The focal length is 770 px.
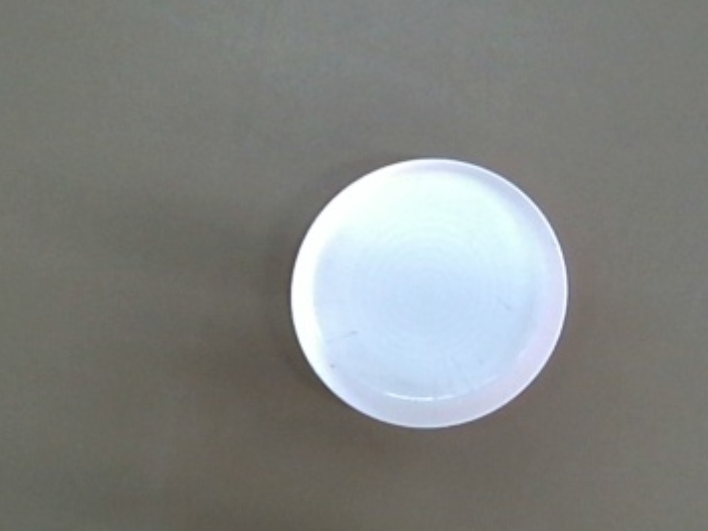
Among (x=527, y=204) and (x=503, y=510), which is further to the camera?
(x=503, y=510)

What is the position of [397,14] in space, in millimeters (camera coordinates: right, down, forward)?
(28, -161, 500)

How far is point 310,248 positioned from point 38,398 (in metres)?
0.218

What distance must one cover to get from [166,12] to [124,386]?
0.252 meters

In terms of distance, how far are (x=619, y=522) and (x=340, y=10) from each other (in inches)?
16.18

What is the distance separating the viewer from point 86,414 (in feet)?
1.757

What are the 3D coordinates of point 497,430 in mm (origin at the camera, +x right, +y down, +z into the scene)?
(102, 117, 549)

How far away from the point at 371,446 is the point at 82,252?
241mm

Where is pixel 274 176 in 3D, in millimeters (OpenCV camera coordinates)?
(-53, -59, 518)

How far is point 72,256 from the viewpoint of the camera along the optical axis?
518 mm

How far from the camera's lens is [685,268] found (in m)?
0.534

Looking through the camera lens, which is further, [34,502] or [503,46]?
[34,502]

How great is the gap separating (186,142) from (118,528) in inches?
11.02

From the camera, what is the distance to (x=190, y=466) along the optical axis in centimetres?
54.4

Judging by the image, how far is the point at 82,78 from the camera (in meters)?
0.499

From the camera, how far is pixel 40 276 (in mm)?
519

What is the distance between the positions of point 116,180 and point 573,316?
1.064 feet

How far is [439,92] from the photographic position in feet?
1.674

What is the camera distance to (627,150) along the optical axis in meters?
0.519

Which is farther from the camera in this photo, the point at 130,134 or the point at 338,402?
the point at 338,402

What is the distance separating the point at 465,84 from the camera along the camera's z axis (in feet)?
1.672
